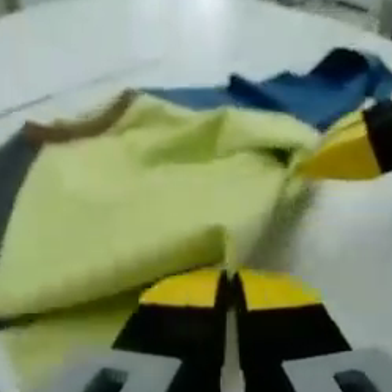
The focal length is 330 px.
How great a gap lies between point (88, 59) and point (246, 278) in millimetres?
429

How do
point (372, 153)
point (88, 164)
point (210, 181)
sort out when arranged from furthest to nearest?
point (88, 164) → point (210, 181) → point (372, 153)

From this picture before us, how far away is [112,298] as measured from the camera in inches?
7.10

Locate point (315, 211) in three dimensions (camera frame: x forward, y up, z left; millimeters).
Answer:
(230, -13, -85)

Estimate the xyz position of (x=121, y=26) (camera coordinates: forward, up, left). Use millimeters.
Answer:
(563, 313, 147)

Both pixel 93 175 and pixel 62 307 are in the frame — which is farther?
pixel 93 175

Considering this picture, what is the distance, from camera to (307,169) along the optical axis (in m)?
0.191

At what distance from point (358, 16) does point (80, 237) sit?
4.197 meters

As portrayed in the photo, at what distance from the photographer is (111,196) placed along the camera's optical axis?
0.754 feet

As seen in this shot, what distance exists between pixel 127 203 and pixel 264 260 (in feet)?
0.315

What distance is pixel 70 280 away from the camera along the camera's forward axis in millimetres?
168

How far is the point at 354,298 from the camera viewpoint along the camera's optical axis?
17.8 cm

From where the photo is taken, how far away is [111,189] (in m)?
0.235

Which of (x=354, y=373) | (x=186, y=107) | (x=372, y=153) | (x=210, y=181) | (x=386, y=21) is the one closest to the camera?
(x=354, y=373)

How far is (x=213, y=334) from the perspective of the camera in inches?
3.20

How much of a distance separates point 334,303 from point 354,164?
82mm

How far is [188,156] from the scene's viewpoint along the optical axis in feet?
0.845

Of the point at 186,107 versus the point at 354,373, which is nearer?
the point at 354,373

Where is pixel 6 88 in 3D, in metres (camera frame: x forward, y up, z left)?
(0.376, 0.127, 0.254)

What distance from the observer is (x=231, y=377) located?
0.493 feet

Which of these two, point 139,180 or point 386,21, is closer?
point 139,180

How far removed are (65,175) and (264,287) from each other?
193mm

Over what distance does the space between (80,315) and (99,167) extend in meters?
0.122
